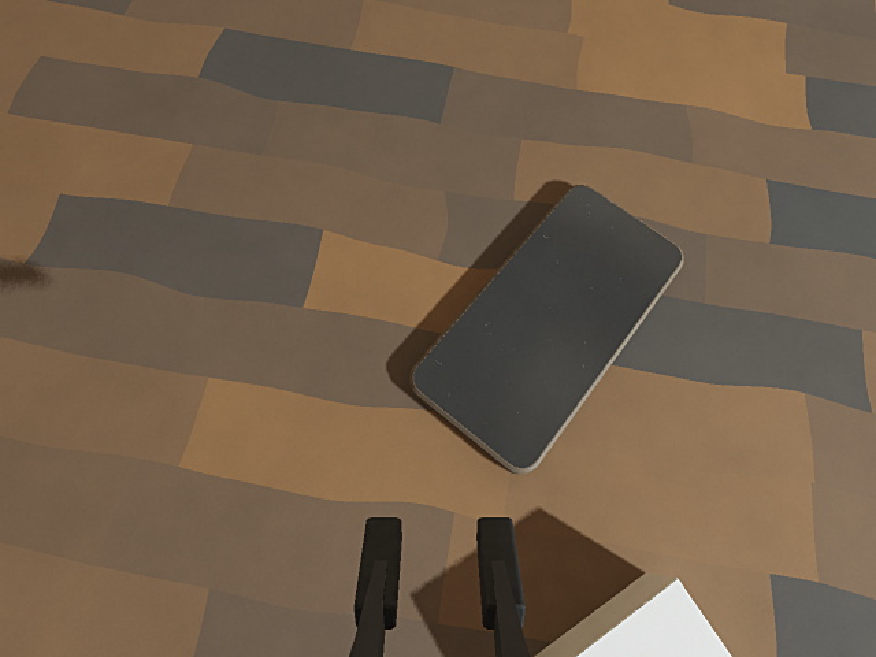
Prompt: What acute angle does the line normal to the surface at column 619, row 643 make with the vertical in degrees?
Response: 0

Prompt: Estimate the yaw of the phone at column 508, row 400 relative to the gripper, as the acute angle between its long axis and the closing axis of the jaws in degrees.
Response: 51

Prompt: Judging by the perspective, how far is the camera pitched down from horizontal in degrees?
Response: 69

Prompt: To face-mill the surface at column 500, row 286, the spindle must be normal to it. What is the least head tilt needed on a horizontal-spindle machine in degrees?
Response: 90

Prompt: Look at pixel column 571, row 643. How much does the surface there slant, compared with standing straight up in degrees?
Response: 0

